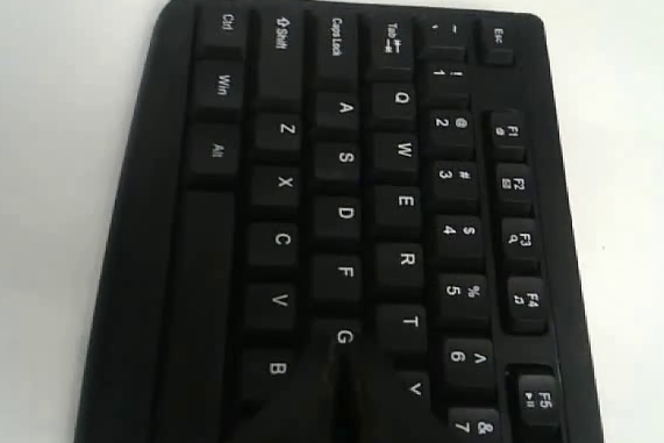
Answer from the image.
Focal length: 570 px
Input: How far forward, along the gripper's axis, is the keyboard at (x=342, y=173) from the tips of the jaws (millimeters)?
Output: ~74 millimeters.
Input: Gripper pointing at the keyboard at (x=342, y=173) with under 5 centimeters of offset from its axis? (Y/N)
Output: Y.
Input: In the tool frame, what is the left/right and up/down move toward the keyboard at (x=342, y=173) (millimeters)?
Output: 1 millimeter to the right / 32 millimeters up.
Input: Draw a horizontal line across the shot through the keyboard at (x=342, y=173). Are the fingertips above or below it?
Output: In the shot, the fingertips are below the keyboard at (x=342, y=173).
